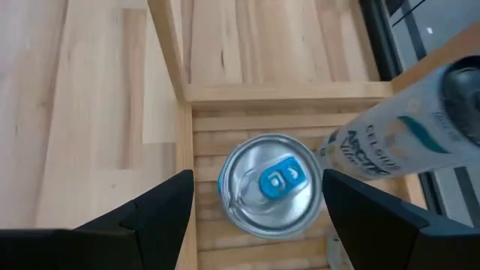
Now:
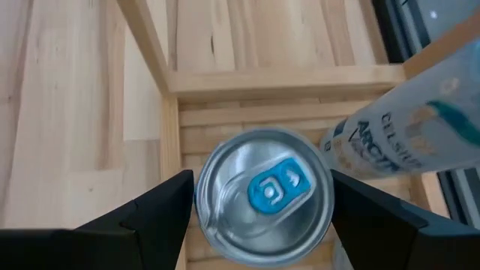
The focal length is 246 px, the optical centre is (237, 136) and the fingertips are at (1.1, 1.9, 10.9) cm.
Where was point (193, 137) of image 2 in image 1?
[204, 141]
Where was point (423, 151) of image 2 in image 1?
[396, 155]
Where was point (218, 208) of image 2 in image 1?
[237, 193]
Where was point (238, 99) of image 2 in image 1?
[244, 108]
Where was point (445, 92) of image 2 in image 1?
[412, 110]
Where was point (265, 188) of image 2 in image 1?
[272, 179]
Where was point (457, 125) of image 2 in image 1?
[420, 136]
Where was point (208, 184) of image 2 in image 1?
[228, 176]
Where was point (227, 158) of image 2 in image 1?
[243, 157]
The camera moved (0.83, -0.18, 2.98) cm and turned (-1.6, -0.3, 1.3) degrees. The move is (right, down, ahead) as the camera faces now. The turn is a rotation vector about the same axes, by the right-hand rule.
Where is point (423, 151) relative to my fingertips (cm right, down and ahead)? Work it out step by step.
In image 1: (396, 155)
Lens distortion: small
With the camera's turn undone = (396, 155) rotated by (1.6, 0.3, -1.3) degrees = (398, 145)
Disparity in x = 398 − 423 = -25 px
Pixels from centre = 398 − 237 = 161 px
Depth = (focal length × move right − pixels from centre × move ahead) / disparity = (246 × 0.83 − 161 × 2.98) / (-25) = (204.18 − 479.78) / (-25) = -275.6 / (-25) = 11.0 cm
Right of the camera = (x − centre x) × depth / focal length = (423 − 237) × 11.0 / 246 = 8.3 cm
Down from the camera = (y − centre y) × depth / focal length = (151 − 136) × 11.0 / 246 = 0.7 cm
From the fingertips = (right, down, depth) − fingertips = (8.3, 0.7, 11.0) − (1.1, 1.9, 10.9) = (7.2, -1.2, 0.1) cm
Is that point where the fingertips would close? no
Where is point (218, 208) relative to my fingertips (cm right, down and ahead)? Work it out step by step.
In image 1: (237, 193)
Lens distortion: small
With the camera's turn undone = (237, 193) rotated by (1.6, 0.3, -1.3) degrees = (239, 186)
Disparity in y = 186 − 208 = -22 px
Pixels from centre = 186 − 136 = 50 px
Depth = (focal length × move down − pixels from centre × move ahead) / disparity = (246 × (-0.18) − 50 × 2.98) / (-22) = (-44.28 − 149) / (-22) = -193.28 / (-22) = 8.8 cm
Right of the camera = (x − centre x) × depth / focal length = (218 − 237) × 8.8 / 246 = -0.7 cm
Down from the camera = (y − centre y) × depth / focal length = (208 − 136) × 8.8 / 246 = 2.6 cm
From the fingertips = (right, down, depth) − fingertips = (-0.7, 2.6, 8.8) − (1.1, 1.9, 10.9) = (-1.8, 0.7, -2.1) cm
Is that point where the fingertips would close? yes
